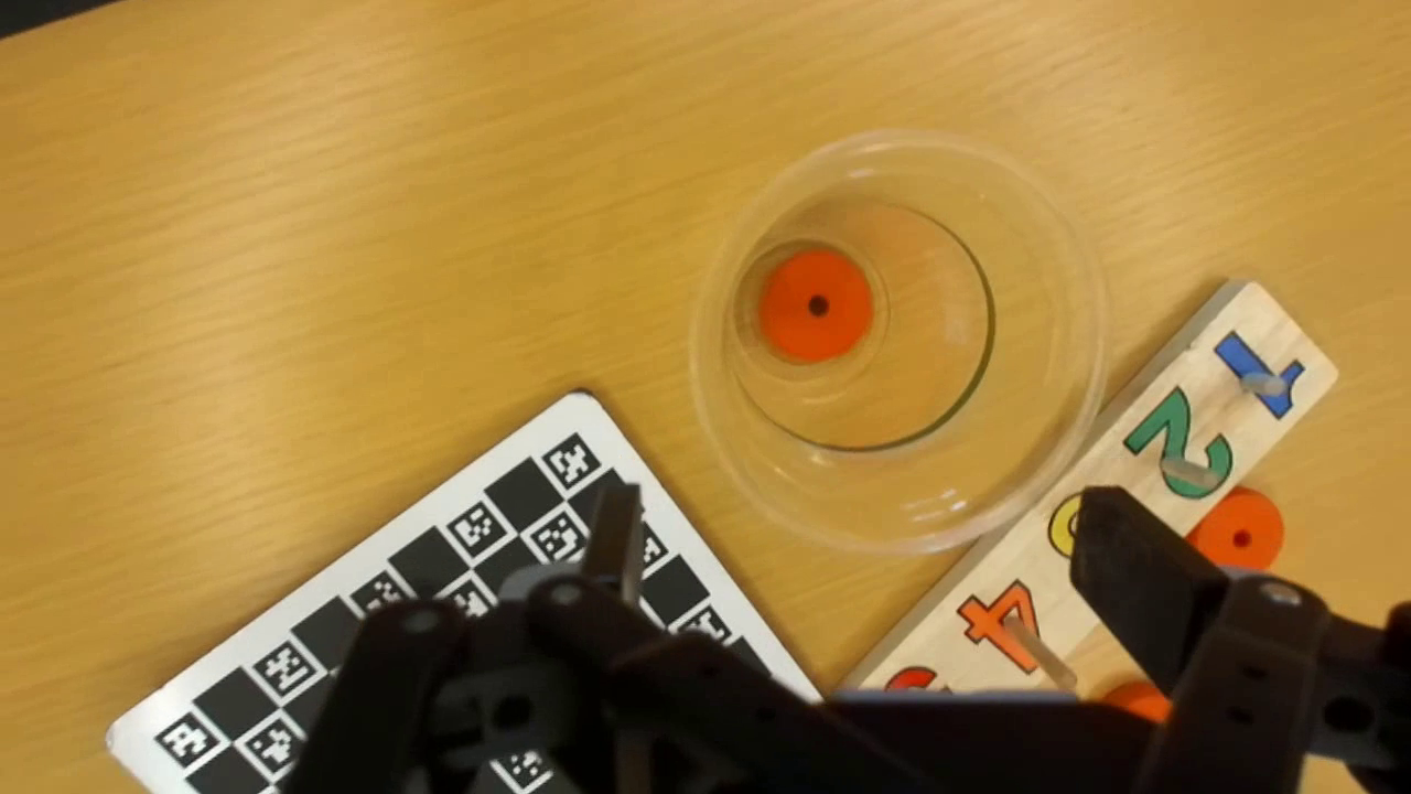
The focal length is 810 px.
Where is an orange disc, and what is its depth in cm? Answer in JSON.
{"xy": [817, 333], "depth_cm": 28.0}
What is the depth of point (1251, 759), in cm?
7.7
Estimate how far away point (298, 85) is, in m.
0.255
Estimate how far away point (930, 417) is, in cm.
29.4
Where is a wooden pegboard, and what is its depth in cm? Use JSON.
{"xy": [1107, 469], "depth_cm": 29.1}
